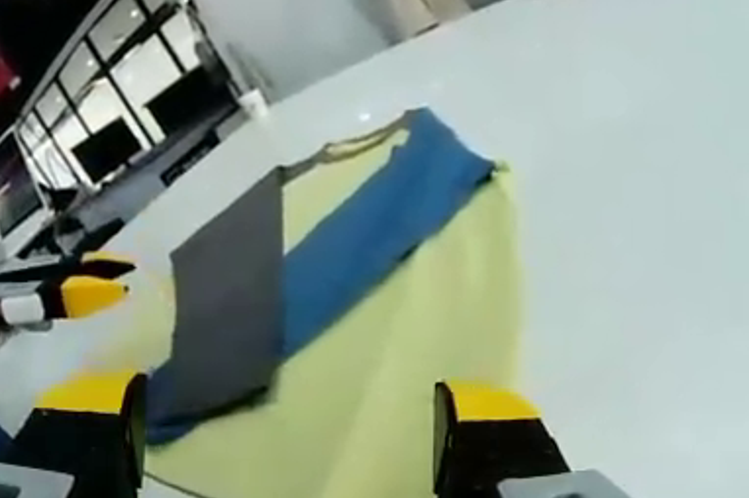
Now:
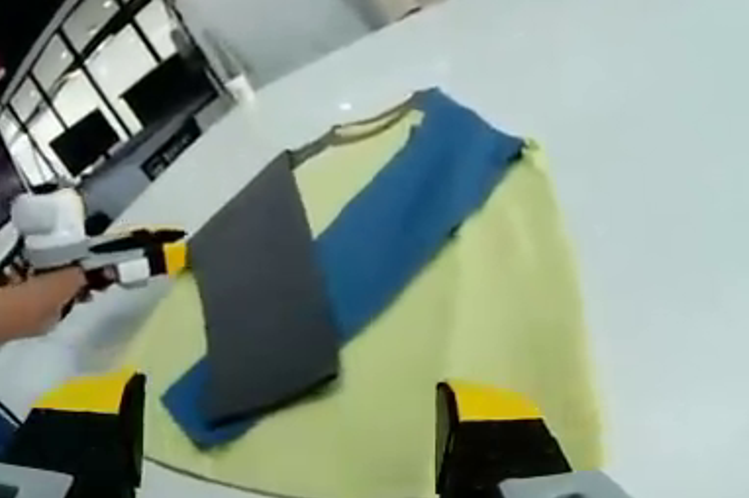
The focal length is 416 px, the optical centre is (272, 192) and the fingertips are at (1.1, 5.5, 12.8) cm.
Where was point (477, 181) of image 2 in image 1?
[441, 203]
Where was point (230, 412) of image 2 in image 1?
[176, 415]
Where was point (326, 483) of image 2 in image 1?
[248, 490]
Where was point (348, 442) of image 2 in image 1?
[274, 452]
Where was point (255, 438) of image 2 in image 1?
[193, 441]
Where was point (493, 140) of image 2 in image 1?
[464, 162]
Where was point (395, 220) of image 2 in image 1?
[357, 240]
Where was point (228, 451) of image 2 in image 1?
[167, 451]
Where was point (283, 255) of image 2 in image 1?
[253, 269]
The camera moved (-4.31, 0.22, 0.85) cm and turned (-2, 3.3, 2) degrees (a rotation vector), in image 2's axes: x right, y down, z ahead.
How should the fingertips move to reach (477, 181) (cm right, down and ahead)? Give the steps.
Same point in image 1: (441, 203)
Lens distortion: too large to triangulate
Estimated depth ≈ 26.9 cm
Right of the camera ≈ 14.5 cm
Down from the camera ≈ -0.8 cm
Offset = (right, down, depth) − fingertips = (14.5, -0.8, 26.9) − (1.1, 5.5, 12.8) = (13.4, -6.3, 14.1) cm
Between the fingers? no
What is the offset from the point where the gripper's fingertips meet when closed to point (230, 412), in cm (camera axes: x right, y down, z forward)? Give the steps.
Same point in image 1: (176, 415)
Lens distortion: too large to triangulate
Estimated depth ≈ 21.9 cm
Right of the camera ≈ -2.5 cm
Down from the camera ≈ 12.9 cm
Offset = (right, down, depth) − fingertips = (-2.5, 12.9, 21.9) − (1.1, 5.5, 12.8) = (-3.6, 7.4, 9.1) cm
Between the fingers? no
